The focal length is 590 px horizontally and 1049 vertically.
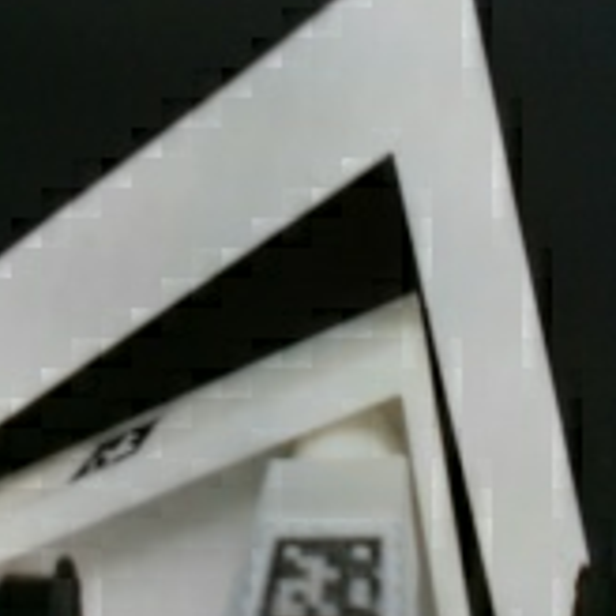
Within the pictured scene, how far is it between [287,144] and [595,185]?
77 mm

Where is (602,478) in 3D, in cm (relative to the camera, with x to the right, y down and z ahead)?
(7.4, 2.4, 15.3)

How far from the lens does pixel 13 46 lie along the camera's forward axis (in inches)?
6.42

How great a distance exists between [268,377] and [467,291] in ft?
0.165

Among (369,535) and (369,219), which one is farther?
(369,219)

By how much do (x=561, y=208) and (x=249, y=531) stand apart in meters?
0.095

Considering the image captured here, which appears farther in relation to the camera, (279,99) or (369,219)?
(369,219)

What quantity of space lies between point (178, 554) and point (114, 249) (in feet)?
0.197

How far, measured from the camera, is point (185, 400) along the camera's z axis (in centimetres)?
16.3

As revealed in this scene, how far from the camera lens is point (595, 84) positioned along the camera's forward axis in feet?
0.474

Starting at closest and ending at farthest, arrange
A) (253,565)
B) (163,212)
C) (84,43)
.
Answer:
(253,565) < (163,212) < (84,43)

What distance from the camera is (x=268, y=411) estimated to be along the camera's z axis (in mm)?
137

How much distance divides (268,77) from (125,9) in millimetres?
55

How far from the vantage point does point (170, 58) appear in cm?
15.8

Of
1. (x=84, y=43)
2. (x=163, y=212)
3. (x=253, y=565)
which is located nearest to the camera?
(x=253, y=565)

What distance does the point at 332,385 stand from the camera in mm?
133

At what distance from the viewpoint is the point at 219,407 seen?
5.81 inches

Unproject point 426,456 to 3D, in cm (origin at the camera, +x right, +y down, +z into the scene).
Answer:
(2.6, 1.8, 13.1)

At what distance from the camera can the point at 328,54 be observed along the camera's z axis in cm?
12.4

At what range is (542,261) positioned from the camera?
150 millimetres

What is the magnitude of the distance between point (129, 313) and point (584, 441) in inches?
4.46

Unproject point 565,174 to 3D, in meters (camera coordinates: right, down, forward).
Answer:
(0.063, -0.018, 0.147)

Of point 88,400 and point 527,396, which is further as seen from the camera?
point 88,400
